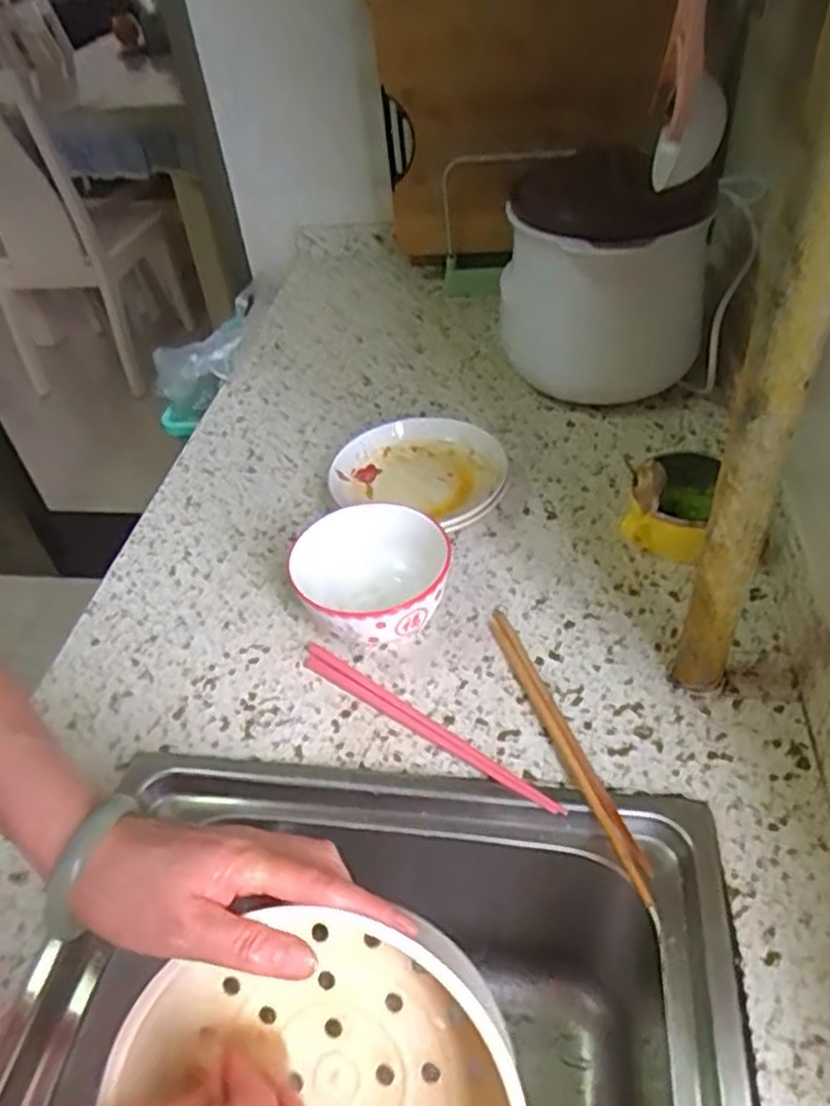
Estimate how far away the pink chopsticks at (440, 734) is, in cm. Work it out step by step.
Edges: (307, 647), (562, 815)
True span ≈ 22.1 cm
Span in the image = √((562 - 307)² + (815 - 647)²) = 305 px
Focal length ≈ 770 px
Distance = focal length × true span / span in the image = 770 × 22.1 / 305 = 55.8 cm
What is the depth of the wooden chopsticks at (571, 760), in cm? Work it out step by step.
Edges: (491, 616), (652, 897)
True span ≈ 22.5 cm
Span in the image = √((652 - 491)² + (897 - 616)²) = 324 px
Distance = focal length × true span / span in the image = 770 × 22.5 / 324 = 53.5 cm
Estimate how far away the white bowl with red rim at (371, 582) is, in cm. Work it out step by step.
Edges: (288, 571), (449, 571)
True span ≈ 13.0 cm
Span in the image = 449 - 288 = 161 px
Distance = focal length × true span / span in the image = 770 × 13.0 / 161 = 62.2 cm
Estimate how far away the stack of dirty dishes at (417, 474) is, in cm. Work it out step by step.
Edges: (339, 450), (504, 488)
True span ≈ 16.4 cm
Span in the image = √((504 - 339)² + (488 - 450)²) = 169 px
Distance = focal length × true span / span in the image = 770 × 16.4 / 169 = 74.7 cm
